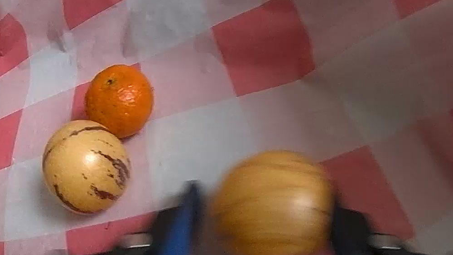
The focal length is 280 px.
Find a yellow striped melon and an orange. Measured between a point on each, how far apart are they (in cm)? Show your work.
Yellow striped melon: pixel (273, 210), depth ≈ 8.4 cm
Orange: pixel (119, 100), depth ≈ 13.0 cm
Gap in the image plane ≈ 8.5 cm
Depth gap = 13.0 − 8.4 = 4.6 cm
Distance = √(gap in the image plane² + depth gap²) = √(8.5² + 4.6²) = 9.7 cm
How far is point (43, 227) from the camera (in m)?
0.114
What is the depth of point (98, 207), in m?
0.107
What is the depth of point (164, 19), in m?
0.181
